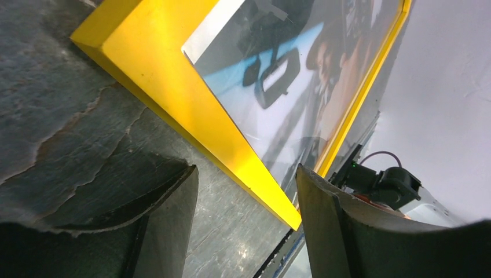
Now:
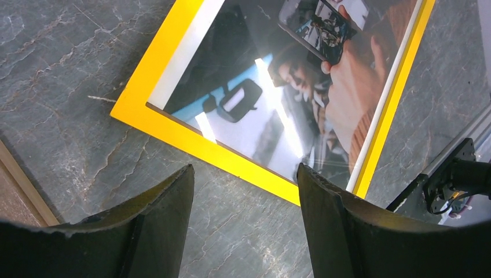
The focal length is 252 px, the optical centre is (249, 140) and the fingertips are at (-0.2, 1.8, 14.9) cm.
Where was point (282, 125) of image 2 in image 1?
[296, 121]
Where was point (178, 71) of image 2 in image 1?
out of view
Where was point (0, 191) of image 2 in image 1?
out of view
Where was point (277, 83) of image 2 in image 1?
[312, 64]
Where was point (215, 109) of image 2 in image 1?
[254, 84]
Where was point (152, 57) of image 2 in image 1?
out of view
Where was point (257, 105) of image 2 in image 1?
[289, 89]
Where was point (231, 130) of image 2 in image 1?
[259, 118]
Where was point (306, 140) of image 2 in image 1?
[303, 140]
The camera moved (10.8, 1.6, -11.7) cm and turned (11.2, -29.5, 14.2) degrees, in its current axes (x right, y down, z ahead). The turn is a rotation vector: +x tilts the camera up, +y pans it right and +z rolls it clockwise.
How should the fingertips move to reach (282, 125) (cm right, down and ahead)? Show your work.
Same point in image 1: (296, 121)
Lens distortion: small
With the camera's turn undone = (296, 121) rotated by (-11.2, 29.5, -14.2) degrees = (458, 139)
Disparity in x = 458 - 282 = 176 px
Pixels from centre = 458 - 249 = 209 px
Depth = (focal length · move right - pixels from centre · move ahead) / disparity = (252 · 10.8 - 209 · (-11.7)) / 176 = (2721.6 - (-2445.3)) / 176 = 5166.9 / 176 = 29.4 cm
Right of the camera = (x - centre x) · depth / focal length = (282 - 249) · 29.4 / 252 = 3.8 cm
Down from the camera = (y - centre y) · depth / focal length = (125 - 140) · 29.4 / 252 = -1.8 cm
Offset = (right, down, depth) - fingertips = (3.8, -1.8, 29.4) - (-0.2, 1.8, 14.9) = (4.0, -3.6, 14.5) cm
Between the fingers? no
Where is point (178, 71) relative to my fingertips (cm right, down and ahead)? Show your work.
Same point in image 1: out of view, so can't triangulate
Depth ≈ 23.3 cm
Right of the camera = (x - centre x) · depth / focal length = (178 - 249) · 23.3 / 252 = -6.6 cm
Down from the camera = (y - centre y) · depth / focal length = (71 - 140) · 23.3 / 252 = -6.4 cm
Offset = (right, down, depth) - fingertips = (-6.6, -6.4, 23.3) - (-0.2, 1.8, 14.9) = (-6.4, -8.2, 8.4) cm
Between the fingers? no
